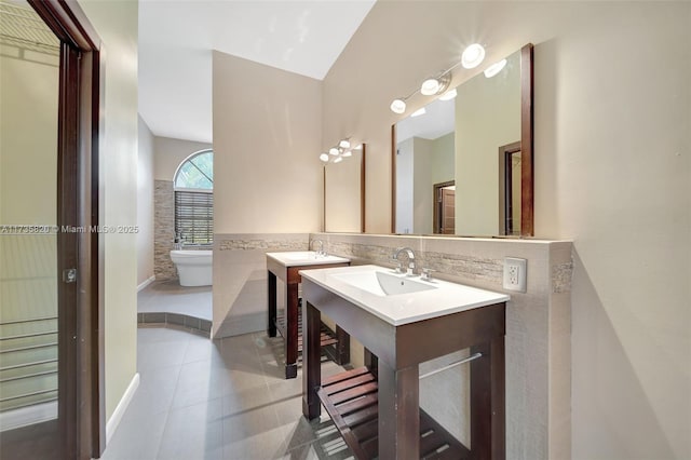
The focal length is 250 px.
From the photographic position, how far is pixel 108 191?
1.31 meters

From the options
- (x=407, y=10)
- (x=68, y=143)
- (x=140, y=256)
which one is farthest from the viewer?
(x=140, y=256)

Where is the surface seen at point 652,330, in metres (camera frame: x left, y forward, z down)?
(-0.88, 0.73, 0.29)

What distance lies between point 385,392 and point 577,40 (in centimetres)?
133

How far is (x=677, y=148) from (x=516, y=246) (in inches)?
18.0

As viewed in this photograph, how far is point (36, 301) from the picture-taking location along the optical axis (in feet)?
4.07

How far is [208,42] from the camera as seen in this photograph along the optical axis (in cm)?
234

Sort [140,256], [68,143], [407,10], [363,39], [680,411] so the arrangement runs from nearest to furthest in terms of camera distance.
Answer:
[680,411] → [68,143] → [407,10] → [363,39] → [140,256]

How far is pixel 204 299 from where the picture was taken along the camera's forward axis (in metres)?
3.48

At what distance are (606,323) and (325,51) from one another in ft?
9.15

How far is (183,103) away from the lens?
137 inches

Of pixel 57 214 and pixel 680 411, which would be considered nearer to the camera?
pixel 680 411

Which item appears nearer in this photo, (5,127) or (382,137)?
(5,127)

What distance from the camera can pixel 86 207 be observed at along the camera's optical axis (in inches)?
44.8

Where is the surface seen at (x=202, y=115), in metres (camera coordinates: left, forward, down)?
(2.15, 3.84, -1.73)

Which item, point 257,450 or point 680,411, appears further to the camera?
point 257,450

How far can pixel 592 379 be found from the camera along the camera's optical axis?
33.5 inches

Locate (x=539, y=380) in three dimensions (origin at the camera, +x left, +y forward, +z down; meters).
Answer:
(-0.66, 0.87, 0.52)

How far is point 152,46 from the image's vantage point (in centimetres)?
238

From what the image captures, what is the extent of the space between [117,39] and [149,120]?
10.9 feet

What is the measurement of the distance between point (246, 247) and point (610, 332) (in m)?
2.57

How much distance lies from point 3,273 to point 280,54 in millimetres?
2526

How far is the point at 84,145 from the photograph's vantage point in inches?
44.6
